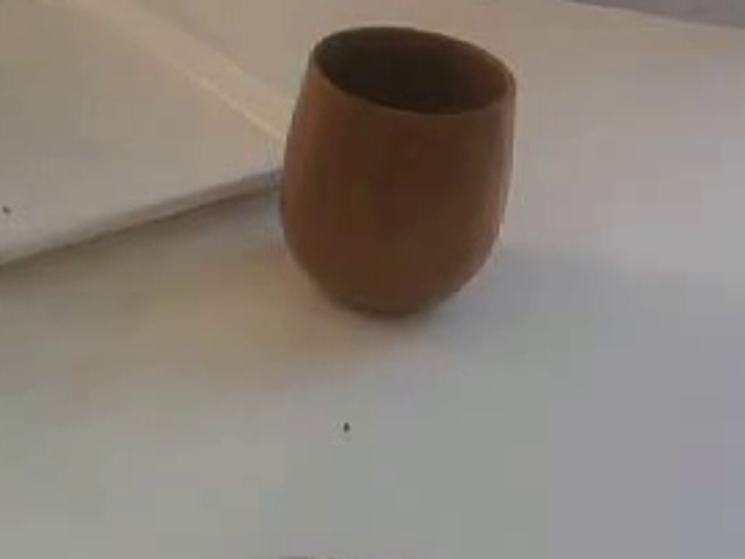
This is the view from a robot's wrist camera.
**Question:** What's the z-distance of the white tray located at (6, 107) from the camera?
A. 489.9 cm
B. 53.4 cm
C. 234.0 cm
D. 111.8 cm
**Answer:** B

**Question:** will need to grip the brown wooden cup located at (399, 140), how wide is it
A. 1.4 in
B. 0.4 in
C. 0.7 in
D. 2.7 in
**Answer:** D

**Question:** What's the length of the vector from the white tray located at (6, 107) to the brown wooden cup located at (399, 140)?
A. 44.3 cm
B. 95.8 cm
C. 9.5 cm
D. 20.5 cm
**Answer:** D

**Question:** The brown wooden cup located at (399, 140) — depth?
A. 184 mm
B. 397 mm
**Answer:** B

